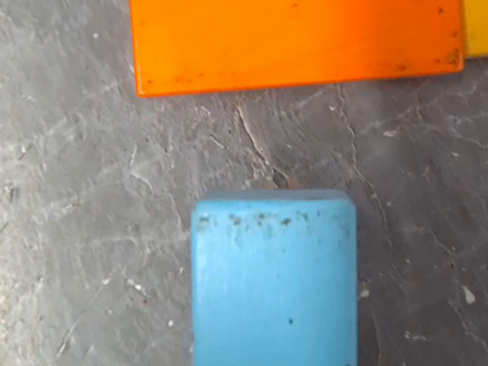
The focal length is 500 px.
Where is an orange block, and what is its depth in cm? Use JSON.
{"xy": [231, 30], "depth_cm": 12.9}
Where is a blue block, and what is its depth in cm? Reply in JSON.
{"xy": [275, 243], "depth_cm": 8.6}
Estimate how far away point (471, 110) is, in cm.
15.7
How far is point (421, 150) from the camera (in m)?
0.154
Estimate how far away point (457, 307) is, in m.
0.157
